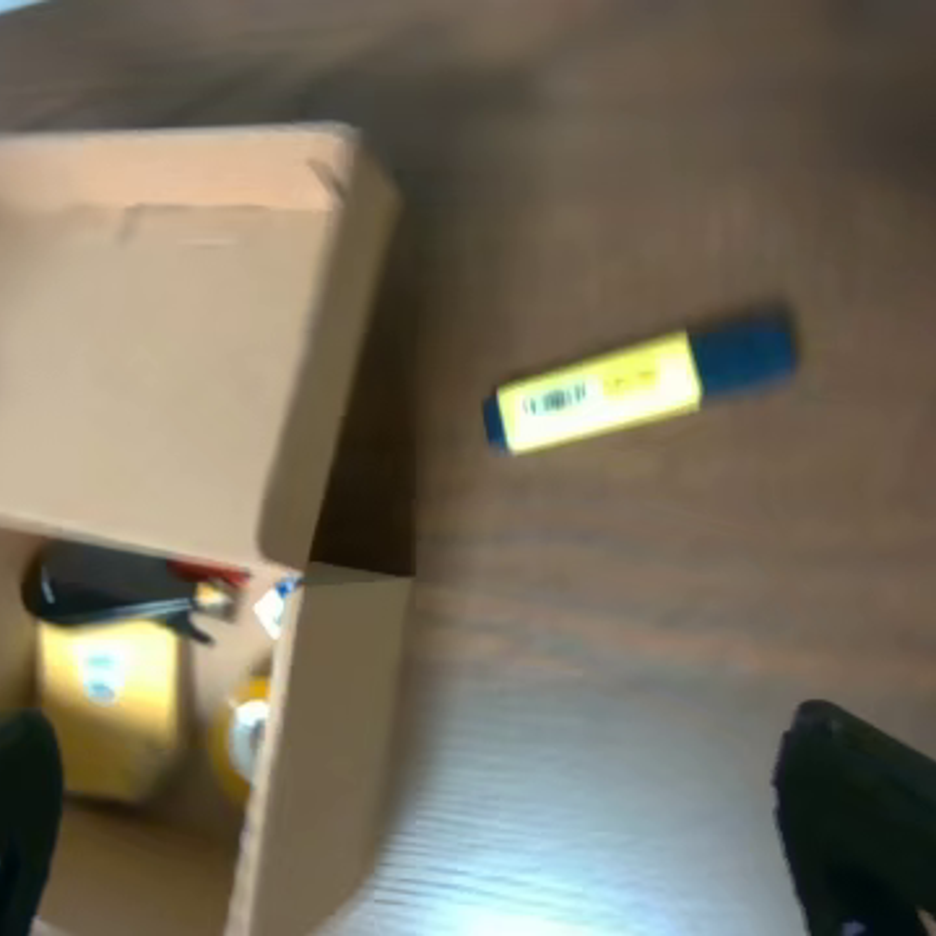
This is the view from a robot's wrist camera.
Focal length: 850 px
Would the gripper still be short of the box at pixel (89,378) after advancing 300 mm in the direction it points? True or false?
false
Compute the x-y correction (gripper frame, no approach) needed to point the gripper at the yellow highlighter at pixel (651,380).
In the gripper frame, pointing the fingers straight at the yellow highlighter at pixel (651,380) calls for a shift of 89 mm to the right and 31 mm down.
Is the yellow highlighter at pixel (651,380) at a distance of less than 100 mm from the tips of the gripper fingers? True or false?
false
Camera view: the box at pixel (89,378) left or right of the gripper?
With the gripper as reference, the box at pixel (89,378) sits to the left.
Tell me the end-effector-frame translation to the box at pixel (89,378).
Measured from the fingertips in gripper coordinates, the box at pixel (89,378) lies 121 mm to the left, 31 mm down and 228 mm forward.
